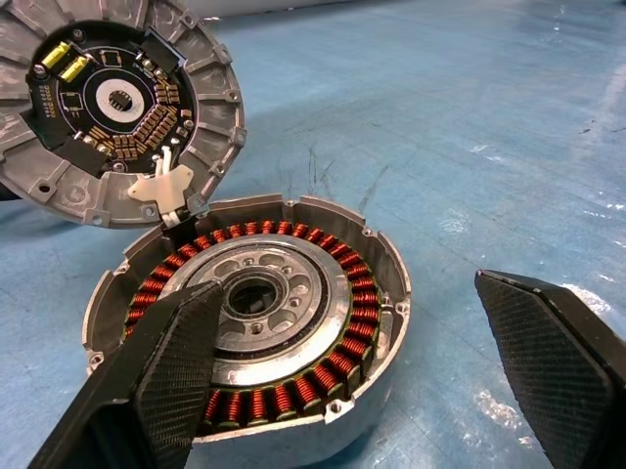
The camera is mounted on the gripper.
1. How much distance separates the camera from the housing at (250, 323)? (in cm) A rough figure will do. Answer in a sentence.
The housing at (250, 323) sits about 11 cm away.
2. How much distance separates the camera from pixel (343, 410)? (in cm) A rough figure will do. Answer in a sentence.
Pixel (343, 410) sits about 9 cm away.
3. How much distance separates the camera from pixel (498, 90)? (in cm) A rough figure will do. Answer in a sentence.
Pixel (498, 90) sits about 33 cm away.
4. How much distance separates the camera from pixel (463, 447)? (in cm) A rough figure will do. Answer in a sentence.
Pixel (463, 447) sits about 12 cm away.
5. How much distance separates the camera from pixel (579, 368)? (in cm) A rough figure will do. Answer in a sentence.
Pixel (579, 368) sits about 7 cm away.
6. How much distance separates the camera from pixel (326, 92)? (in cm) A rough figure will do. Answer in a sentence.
Pixel (326, 92) sits about 33 cm away.
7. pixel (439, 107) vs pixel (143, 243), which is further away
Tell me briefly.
Looks like pixel (439, 107).
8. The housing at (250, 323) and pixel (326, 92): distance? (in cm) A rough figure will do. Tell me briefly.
About 27 cm apart.
